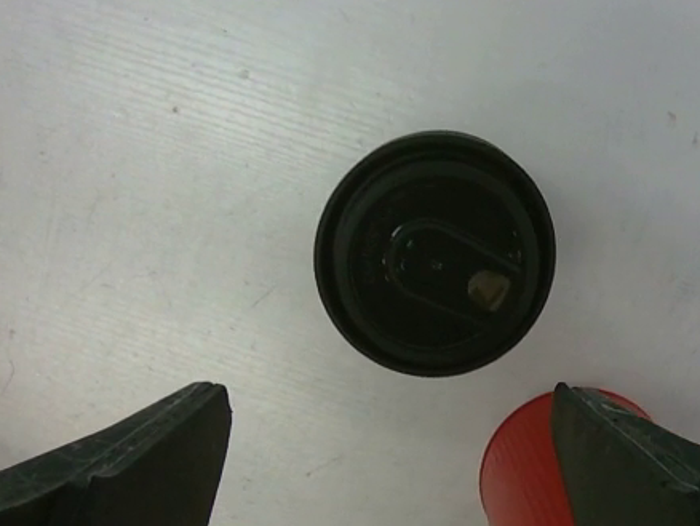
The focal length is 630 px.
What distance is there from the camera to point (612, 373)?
0.33 m

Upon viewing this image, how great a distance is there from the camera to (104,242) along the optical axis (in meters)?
0.33

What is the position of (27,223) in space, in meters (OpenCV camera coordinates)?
(-0.164, -0.020, 0.332)

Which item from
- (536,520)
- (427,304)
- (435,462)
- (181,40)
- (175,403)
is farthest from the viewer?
(435,462)

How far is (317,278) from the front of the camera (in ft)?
0.75

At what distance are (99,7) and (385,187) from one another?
0.627 ft

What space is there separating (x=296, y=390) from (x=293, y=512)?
0.237ft

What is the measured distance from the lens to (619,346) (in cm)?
32.7

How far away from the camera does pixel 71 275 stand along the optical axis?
1.099ft

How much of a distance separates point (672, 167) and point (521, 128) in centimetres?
8.0

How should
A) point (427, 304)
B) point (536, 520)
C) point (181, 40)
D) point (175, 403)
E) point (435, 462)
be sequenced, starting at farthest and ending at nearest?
point (435, 462) → point (181, 40) → point (536, 520) → point (427, 304) → point (175, 403)

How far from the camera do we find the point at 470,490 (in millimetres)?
344

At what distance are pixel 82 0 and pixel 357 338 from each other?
0.22 meters

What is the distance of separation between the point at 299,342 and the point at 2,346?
15.8 cm

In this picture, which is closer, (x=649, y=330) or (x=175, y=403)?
(x=175, y=403)

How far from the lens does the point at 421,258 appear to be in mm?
219

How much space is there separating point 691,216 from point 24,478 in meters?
0.32

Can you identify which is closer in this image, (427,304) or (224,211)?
(427,304)

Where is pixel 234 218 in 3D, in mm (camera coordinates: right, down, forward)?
(-59, -23, 326)

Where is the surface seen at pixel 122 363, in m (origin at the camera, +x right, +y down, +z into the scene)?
(-0.121, 0.054, 0.341)

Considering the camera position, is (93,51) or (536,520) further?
(93,51)

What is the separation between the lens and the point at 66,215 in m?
0.33

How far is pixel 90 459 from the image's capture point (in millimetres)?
92
